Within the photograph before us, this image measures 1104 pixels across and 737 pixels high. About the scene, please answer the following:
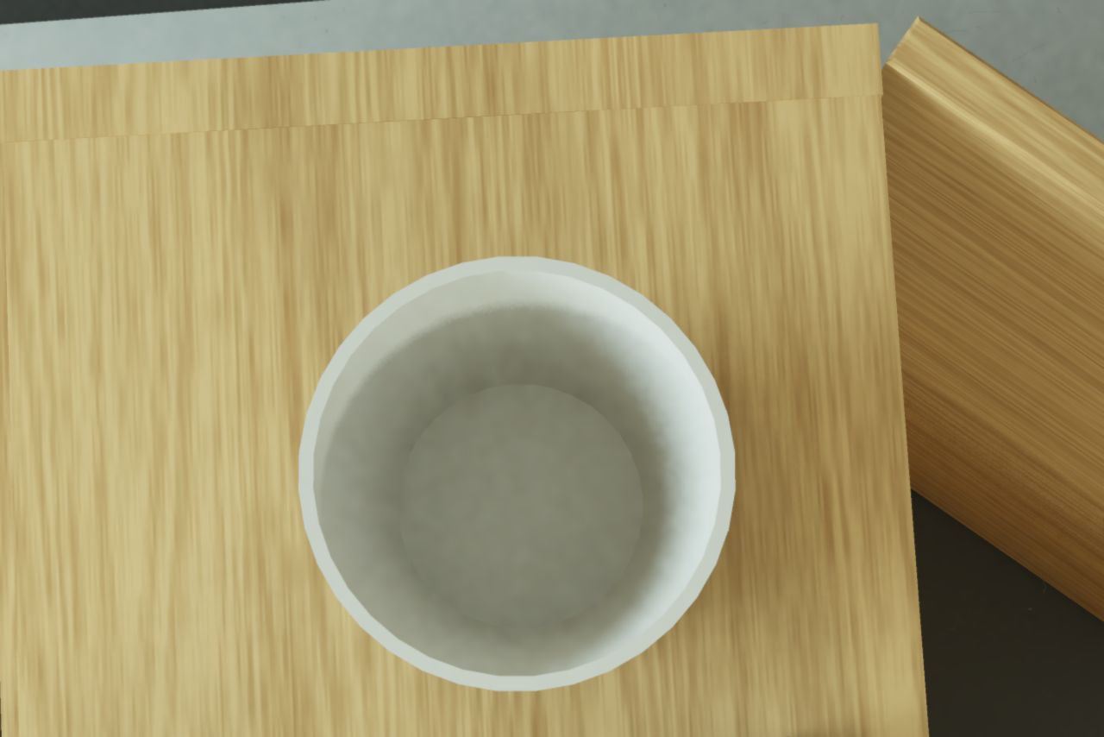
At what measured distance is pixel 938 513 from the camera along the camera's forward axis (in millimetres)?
1146

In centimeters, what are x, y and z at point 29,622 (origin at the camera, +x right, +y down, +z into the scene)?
(-12.1, 5.9, 63.0)

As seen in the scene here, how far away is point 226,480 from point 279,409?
0.067 ft

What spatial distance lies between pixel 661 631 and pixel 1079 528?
0.48 metres

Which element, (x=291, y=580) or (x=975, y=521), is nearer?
(x=291, y=580)

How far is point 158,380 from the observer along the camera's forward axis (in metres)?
0.64

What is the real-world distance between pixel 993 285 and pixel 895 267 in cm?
5.8

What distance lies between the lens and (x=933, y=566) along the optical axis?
1143 millimetres

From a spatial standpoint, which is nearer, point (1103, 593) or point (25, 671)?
point (25, 671)

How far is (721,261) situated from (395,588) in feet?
0.38

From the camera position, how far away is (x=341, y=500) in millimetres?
578

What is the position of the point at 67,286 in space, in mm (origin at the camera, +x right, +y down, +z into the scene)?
(-114, -19, 641)

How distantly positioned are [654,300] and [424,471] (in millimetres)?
67

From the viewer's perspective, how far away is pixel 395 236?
2.109 feet

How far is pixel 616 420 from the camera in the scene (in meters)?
0.63

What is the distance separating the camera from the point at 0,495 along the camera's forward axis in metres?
0.63

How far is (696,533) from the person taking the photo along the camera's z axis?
56.9 cm

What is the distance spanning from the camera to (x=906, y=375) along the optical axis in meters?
0.95

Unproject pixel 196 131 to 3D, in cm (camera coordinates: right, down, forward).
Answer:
(-8.4, -5.6, 64.6)

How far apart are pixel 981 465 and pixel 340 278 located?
426mm
